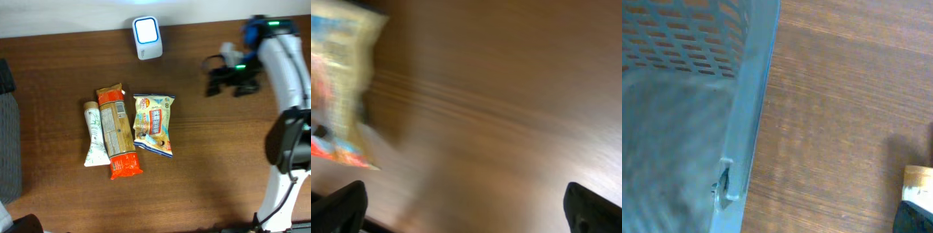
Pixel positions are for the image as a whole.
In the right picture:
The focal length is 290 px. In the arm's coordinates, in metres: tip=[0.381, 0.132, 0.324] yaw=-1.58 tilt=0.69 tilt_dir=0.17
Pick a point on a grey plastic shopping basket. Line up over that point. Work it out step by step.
Grey plastic shopping basket: at (753, 90)
Spot straight below the gripper: (786, 191)
Error right in the image ≈ -0.007 m
Error up in the image ≈ 0.058 m
Image right, in the arm's axes = (cos(yaw), sin(yaw)) = (cos(-1.58), sin(-1.58)) = (-0.009, -1.000)
Image up, in the arm's axes = (-sin(yaw), cos(yaw)) = (1.000, -0.009)
Move = error right · image right + error up · image up = -0.007 · (-0.009, -1.000) + 0.058 · (1.000, -0.009) = (0.058, 0.006) m
Target = tip + move = (0.381, 0.132) + (0.058, 0.006) = (0.439, 0.138) m
Distance to move = √(0.058² + 0.006²) = 0.058 m
Lined up before the move (within 0.02 m)? 0.058 ≥ 0.02, so no
